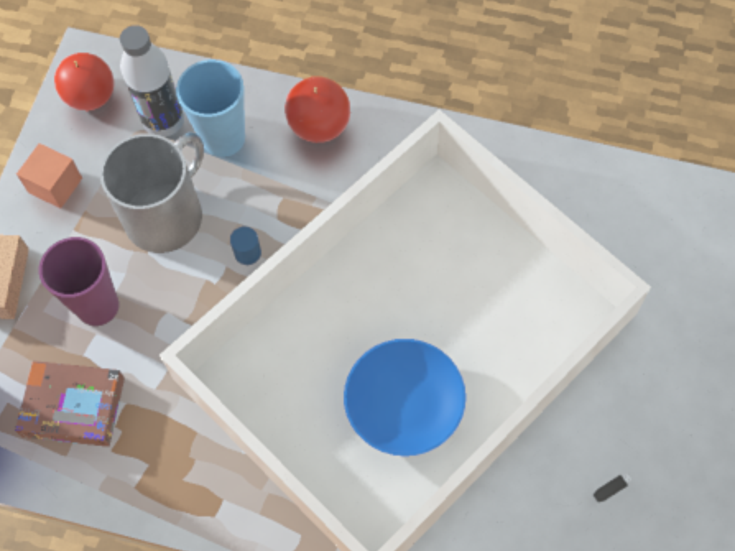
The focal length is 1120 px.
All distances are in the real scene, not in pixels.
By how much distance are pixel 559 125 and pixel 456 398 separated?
1.180 m

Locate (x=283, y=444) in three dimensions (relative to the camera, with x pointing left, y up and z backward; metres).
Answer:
(0.086, -0.173, -1.155)

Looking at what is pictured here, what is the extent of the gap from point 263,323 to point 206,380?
86 mm

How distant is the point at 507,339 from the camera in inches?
47.03

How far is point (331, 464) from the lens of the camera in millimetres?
1145

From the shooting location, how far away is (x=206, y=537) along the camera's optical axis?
44.18 inches

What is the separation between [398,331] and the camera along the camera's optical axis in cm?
120.1

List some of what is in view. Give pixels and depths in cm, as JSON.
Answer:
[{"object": "bowl", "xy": [405, 397], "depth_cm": 116.8}, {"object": "block", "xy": [50, 175], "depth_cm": 123.9}, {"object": "cup", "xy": [76, 273], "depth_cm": 119.1}, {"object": "cylinder", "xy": [245, 245], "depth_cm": 120.9}]

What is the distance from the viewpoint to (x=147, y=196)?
1.271 meters

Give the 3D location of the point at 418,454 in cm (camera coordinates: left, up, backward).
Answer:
(-5.2, -18.3, -114.7)

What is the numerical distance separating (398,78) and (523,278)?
1124 millimetres

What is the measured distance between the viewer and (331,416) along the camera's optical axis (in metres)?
1.165

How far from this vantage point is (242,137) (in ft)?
4.204

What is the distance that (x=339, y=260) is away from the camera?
1.236m

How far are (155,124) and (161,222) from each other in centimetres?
15.3
